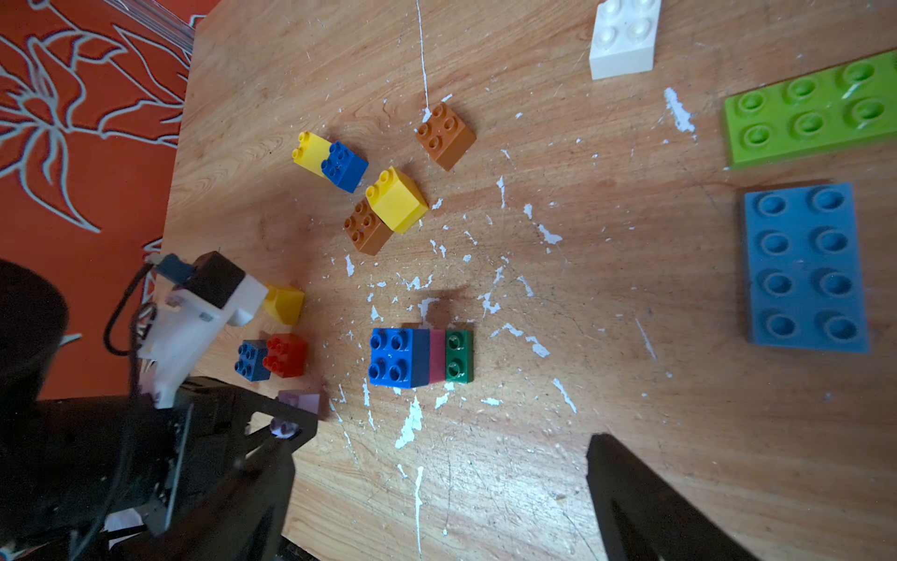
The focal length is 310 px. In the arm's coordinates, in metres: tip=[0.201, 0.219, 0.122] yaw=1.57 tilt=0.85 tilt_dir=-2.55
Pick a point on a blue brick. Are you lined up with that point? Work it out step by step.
Blue brick: at (395, 356)
Spot straight below the gripper: (540, 399)
Error right in the image ≈ -0.070 m
Error up in the image ≈ 0.023 m
Image right, in the arm's axes = (cos(yaw), sin(yaw)) = (cos(1.57), sin(1.57)) = (0.001, 1.000)
Image up, in the arm's axes = (-sin(yaw), cos(yaw)) = (-1.000, 0.001)
Move = error right × image right + error up × image up = -0.070 × (0.001, 1.000) + 0.023 × (-1.000, 0.001) = (-0.023, -0.070) m
Goal = tip + move = (0.201, 0.219) + (-0.023, -0.070) = (0.178, 0.149) m
Distance to move = √((-0.023)² + (-0.070)²) = 0.074 m
Lined up (within 0.02 m)? 0.074 ≥ 0.02, so no
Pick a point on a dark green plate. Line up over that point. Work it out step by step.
Dark green plate: at (458, 356)
Spot straight below the gripper: (540, 399)
Error right in the image ≈ -0.049 m
Error up in the image ≈ 0.023 m
Image right, in the arm's axes = (cos(yaw), sin(yaw)) = (cos(1.57), sin(1.57)) = (0.001, 1.000)
Image up, in the arm's axes = (-sin(yaw), cos(yaw)) = (-1.000, 0.001)
Move = error right × image right + error up × image up = -0.049 × (0.001, 1.000) + 0.023 × (-1.000, 0.001) = (-0.023, -0.049) m
Goal = tip + move = (0.201, 0.219) + (-0.023, -0.049) = (0.178, 0.170) m
Distance to move = √((-0.023)² + (-0.049)²) = 0.054 m
Already lined up (within 0.02 m)? 0.054 ≥ 0.02, so no
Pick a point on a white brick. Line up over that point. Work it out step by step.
White brick: at (624, 39)
Spot straight below the gripper: (540, 399)
Error right in the image ≈ 0.063 m
Error up in the image ≈ 0.184 m
Image right, in the arm's axes = (cos(yaw), sin(yaw)) = (cos(1.57), sin(1.57)) = (0.001, 1.000)
Image up, in the arm's axes = (-sin(yaw), cos(yaw)) = (-1.000, 0.001)
Move = error right × image right + error up × image up = 0.063 × (0.001, 1.000) + 0.184 × (-1.000, 0.001) = (-0.184, 0.063) m
Goal = tip + move = (0.201, 0.219) + (-0.184, 0.063) = (0.017, 0.282) m
Distance to move = √((-0.184)² + 0.063²) = 0.194 m
Already lined up (within 0.02 m)? 0.194 ≥ 0.02, so no
